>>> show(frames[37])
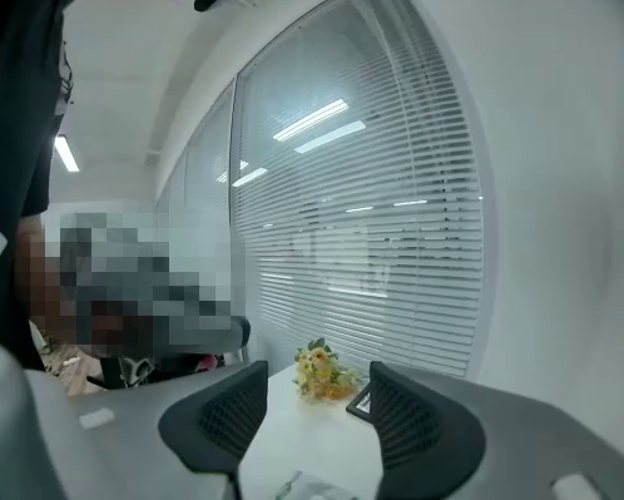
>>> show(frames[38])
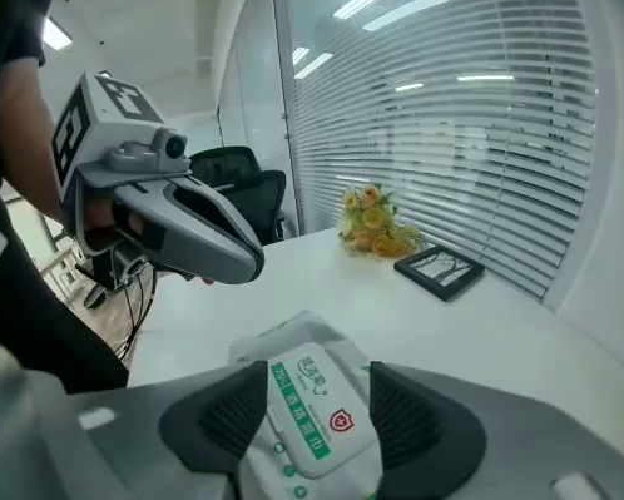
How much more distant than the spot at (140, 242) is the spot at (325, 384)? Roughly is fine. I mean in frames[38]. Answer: approximately 0.04 metres
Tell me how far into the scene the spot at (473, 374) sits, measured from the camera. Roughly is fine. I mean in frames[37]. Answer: approximately 0.34 metres
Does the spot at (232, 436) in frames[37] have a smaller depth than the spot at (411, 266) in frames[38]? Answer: yep
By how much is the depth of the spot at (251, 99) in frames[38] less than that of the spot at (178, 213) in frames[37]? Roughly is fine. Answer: 0.64 metres
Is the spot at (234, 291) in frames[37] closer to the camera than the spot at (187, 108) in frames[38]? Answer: yep
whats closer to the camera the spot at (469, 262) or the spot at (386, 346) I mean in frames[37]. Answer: the spot at (469, 262)
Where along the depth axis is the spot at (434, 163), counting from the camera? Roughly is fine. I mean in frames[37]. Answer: approximately 0.42 metres
